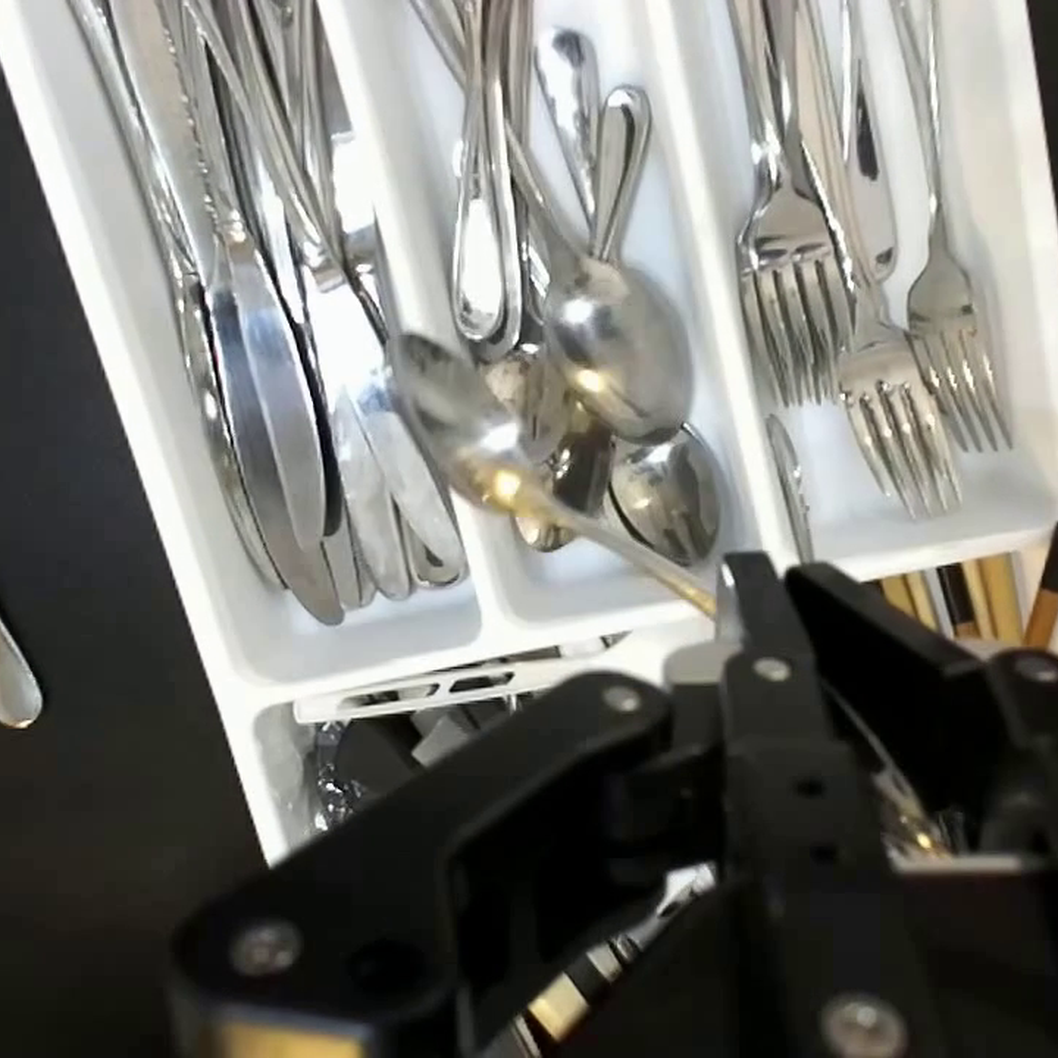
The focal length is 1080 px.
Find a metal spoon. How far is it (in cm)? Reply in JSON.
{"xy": [666, 494], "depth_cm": 35.3}
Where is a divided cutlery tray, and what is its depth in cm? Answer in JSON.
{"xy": [535, 600], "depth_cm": 35.8}
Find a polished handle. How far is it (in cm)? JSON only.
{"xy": [13, 692], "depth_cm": 40.8}
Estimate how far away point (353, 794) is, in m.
0.379
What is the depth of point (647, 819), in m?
0.122
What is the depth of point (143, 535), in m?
0.393
